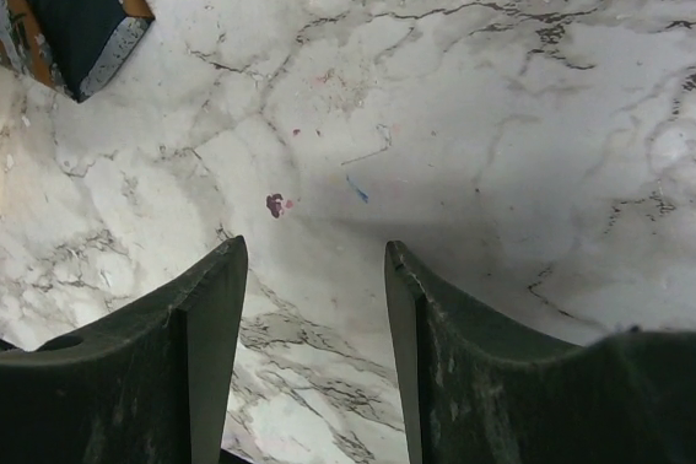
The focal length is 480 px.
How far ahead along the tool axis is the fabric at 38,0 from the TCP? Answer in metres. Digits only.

0.109

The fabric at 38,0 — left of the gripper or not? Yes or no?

Yes

